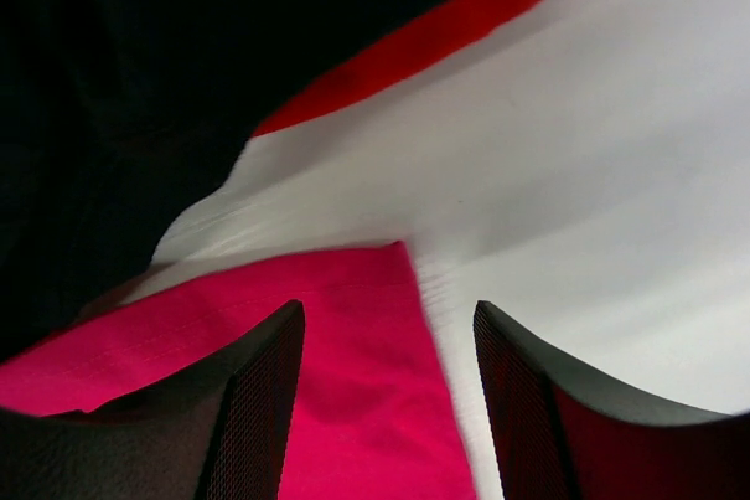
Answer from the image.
The gap between the jaw tips and the crimson cloth located at 376,479 is about 9.0 centimetres.
